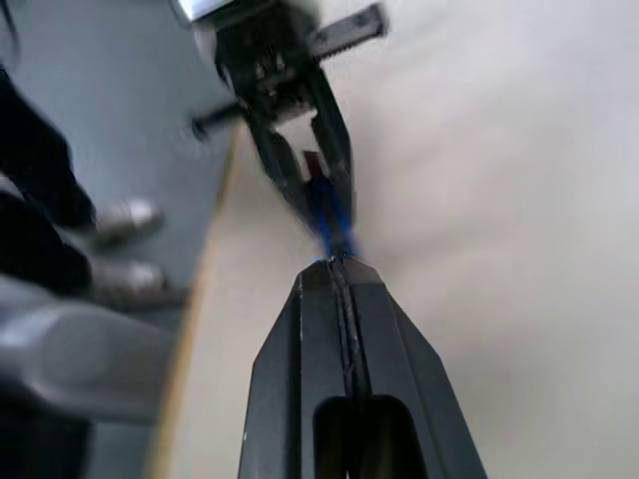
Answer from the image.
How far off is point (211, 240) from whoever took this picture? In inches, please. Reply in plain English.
8.3 in.
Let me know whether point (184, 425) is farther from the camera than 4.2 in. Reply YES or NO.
YES
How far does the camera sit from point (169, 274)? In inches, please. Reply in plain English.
Somewhere near 36.2 in.
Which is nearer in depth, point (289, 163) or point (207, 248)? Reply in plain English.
point (289, 163)
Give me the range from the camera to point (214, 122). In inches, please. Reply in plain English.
Its depth is about 7.4 in.
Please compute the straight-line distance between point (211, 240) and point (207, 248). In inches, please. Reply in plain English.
My estimate is 0.2 in.
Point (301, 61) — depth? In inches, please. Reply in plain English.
Roughly 6.5 in.
